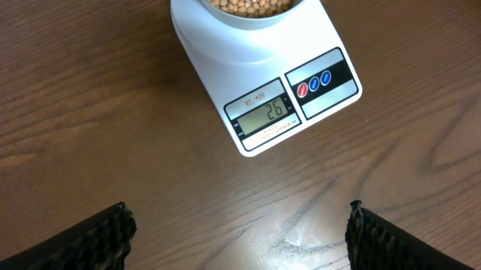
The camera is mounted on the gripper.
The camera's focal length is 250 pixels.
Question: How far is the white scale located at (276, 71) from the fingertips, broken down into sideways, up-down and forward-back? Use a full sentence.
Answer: The gripper-frame move from the fingertips to the white scale is 3.5 centimetres to the right, 2.0 centimetres up and 18.8 centimetres forward.

